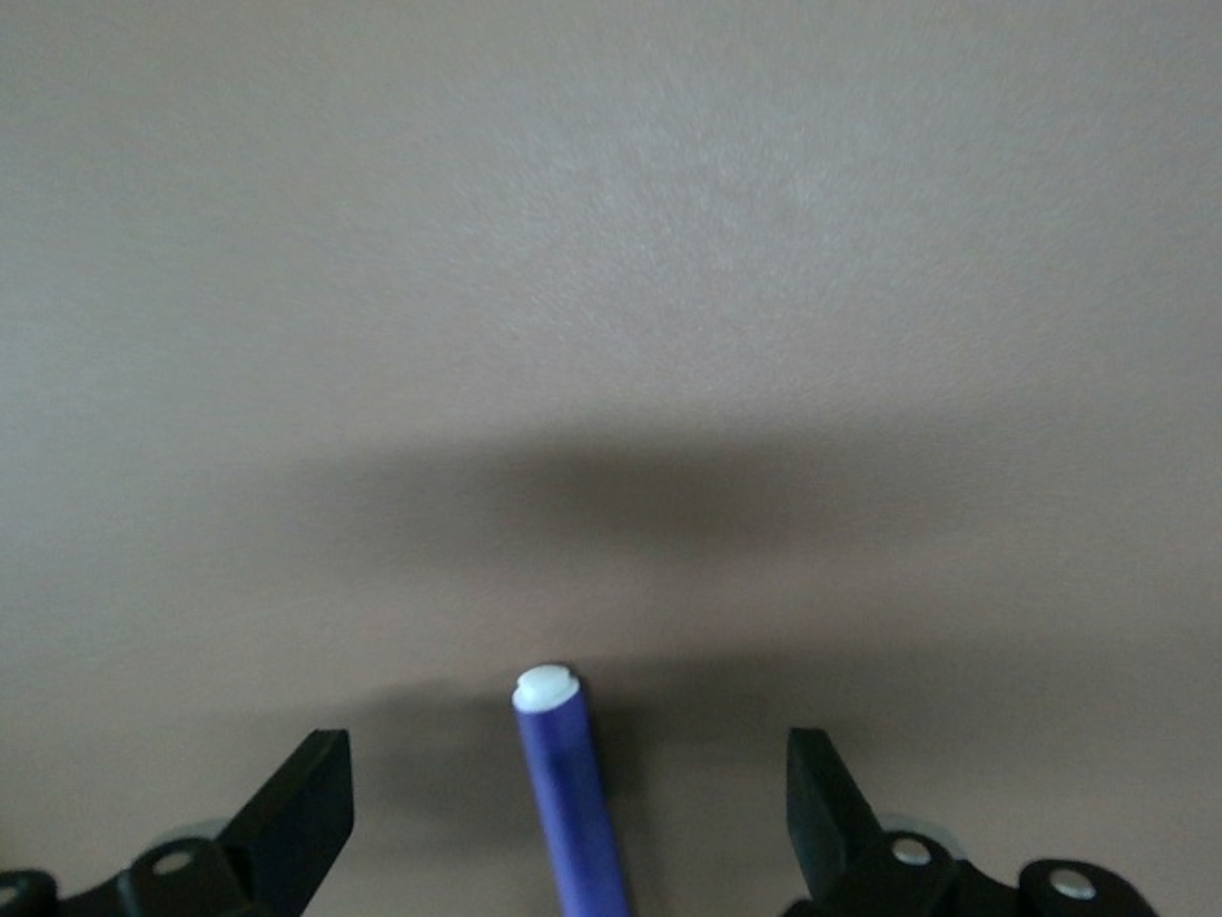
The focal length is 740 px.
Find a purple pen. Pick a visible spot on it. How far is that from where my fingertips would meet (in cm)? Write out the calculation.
Where the fingertips would meet: pixel (570, 746), depth ≈ 16.4 cm
Purple pen: pixel (568, 788), depth ≈ 16.7 cm
Ahead = object depth − fingertip depth = 16.7 − 16.4 = 0.3 cm
Right of the fingertips ≈ -0.1 cm
Down from the fingertips ≈ 1.0 cm
Total distance = √(ahead² + right² + down²) = √(0.3² + (-0.1)² + 1.0²) = 1.0 cm
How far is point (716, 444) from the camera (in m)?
0.161
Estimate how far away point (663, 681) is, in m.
0.170
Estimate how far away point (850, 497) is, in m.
0.161
